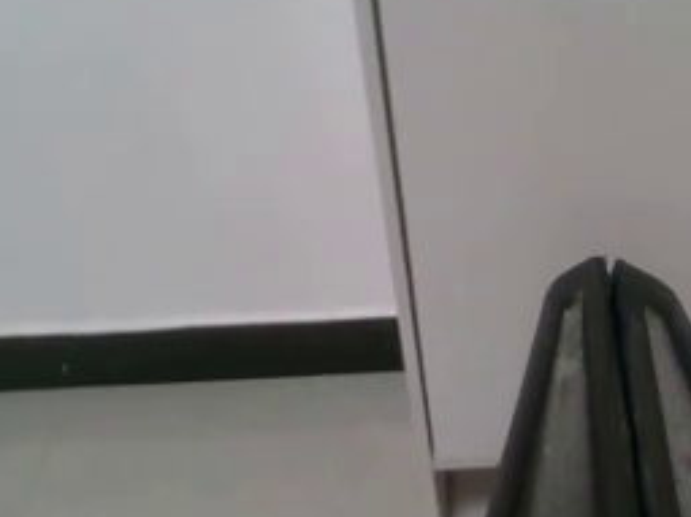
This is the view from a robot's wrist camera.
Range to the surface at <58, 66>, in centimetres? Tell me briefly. Depth: 84 cm.
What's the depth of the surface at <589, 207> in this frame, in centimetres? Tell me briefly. Approximately 54 cm.
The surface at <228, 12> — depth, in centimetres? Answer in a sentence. The camera is 79 cm from the surface at <228, 12>.
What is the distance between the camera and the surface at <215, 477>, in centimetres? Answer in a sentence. It's roughly 91 cm from the lens.
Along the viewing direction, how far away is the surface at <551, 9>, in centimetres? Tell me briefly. Looks like 47 cm.
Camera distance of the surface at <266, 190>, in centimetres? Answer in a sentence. Its depth is about 89 cm.
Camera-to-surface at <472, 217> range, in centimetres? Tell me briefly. Estimated at 55 cm.
